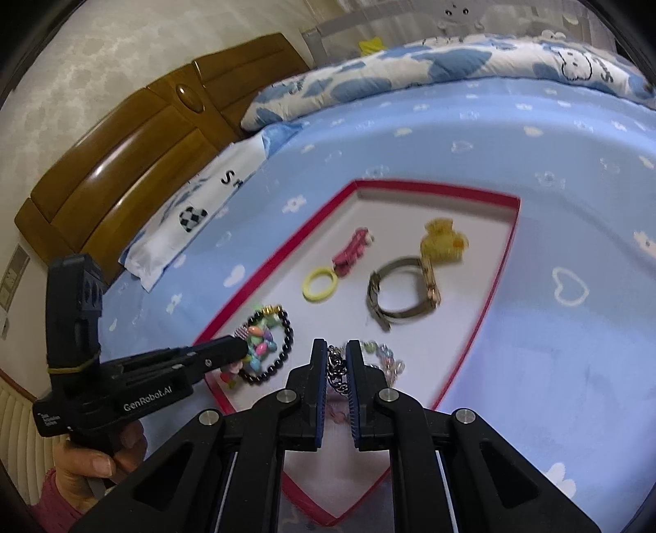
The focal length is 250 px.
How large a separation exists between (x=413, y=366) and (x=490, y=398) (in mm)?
58

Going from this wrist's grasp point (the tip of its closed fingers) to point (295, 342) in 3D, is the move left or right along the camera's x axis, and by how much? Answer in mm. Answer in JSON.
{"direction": "left", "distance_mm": 33}

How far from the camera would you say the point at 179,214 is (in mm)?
540

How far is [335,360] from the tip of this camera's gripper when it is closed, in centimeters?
0.7

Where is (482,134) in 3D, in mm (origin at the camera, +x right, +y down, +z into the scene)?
(239, -234, 300)

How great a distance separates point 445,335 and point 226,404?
0.603ft

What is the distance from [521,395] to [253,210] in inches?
18.91

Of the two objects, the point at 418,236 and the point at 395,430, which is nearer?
the point at 395,430

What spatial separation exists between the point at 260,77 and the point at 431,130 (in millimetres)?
1156

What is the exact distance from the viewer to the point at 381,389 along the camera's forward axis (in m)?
0.086

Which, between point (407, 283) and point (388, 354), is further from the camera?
point (407, 283)

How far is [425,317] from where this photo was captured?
0.582 feet

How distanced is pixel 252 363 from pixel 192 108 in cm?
113.1

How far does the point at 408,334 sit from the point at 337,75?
1.007m

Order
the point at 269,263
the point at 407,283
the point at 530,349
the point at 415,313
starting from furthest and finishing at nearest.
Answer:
the point at 269,263, the point at 407,283, the point at 415,313, the point at 530,349

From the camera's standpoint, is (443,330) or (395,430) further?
(443,330)

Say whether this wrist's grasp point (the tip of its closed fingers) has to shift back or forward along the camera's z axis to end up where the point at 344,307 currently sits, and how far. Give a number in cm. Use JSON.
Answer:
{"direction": "forward", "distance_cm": 8.9}

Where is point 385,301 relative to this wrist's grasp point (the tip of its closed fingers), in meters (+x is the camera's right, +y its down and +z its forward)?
(0.042, -0.020, 0.075)

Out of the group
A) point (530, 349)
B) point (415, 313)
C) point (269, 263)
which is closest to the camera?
point (530, 349)

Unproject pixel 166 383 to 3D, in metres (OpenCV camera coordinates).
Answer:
(-0.095, 0.058, 0.112)

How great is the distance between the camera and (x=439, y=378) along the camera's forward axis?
0.471ft

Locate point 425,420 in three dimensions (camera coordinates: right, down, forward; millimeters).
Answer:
(28, 42, 65)

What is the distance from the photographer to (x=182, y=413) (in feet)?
0.673

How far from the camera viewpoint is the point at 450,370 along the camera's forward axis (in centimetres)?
14.4

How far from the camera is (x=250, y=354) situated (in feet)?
0.638

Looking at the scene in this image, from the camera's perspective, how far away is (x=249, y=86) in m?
0.943

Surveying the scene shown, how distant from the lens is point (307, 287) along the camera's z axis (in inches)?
9.88
